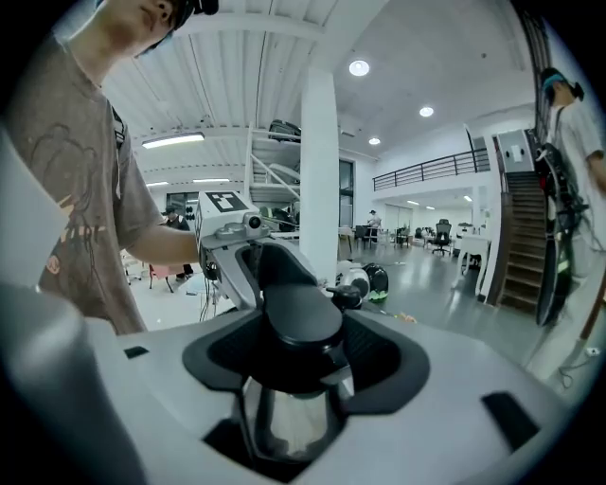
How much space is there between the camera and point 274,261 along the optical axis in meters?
0.20

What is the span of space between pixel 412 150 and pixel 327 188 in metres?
6.93

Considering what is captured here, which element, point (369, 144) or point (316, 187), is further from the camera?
point (369, 144)

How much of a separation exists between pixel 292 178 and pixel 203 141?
106.82 inches

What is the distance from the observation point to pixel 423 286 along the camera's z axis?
1.66 m

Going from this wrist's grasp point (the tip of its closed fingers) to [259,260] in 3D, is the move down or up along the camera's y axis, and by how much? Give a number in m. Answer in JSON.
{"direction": "up", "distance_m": 0.023}

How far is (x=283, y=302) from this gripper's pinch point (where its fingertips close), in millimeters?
18

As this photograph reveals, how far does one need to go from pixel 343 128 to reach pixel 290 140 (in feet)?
18.73

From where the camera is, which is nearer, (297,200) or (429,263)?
(297,200)

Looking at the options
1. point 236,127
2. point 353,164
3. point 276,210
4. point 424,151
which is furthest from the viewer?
point 353,164

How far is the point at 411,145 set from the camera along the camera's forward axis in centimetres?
472.5

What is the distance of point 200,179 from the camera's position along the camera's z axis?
392.1 centimetres

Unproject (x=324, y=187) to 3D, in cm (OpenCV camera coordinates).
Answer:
(16.0, -39.4, 102.3)

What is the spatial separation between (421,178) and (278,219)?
657.1cm

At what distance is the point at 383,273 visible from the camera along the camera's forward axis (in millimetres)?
1359

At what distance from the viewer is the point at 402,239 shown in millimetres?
5262

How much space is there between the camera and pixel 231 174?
4230 millimetres

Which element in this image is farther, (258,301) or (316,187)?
(316,187)

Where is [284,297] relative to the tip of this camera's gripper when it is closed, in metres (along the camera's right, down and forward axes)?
(-0.010, 0.002, 0.022)

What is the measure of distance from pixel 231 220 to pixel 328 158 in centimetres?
105.5

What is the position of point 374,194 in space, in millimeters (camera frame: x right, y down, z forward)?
(3813, -2409, 6956)

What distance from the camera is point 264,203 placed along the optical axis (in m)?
2.15

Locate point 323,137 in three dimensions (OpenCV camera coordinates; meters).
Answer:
(0.161, -0.800, 0.975)

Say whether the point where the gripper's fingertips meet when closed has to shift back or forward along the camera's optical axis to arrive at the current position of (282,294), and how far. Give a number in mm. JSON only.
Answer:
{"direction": "forward", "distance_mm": 28}

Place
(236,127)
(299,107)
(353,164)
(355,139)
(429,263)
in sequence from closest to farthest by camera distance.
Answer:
1. (299,107)
2. (236,127)
3. (429,263)
4. (355,139)
5. (353,164)

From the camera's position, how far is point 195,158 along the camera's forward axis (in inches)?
118.84

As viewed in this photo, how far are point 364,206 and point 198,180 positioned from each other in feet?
23.40
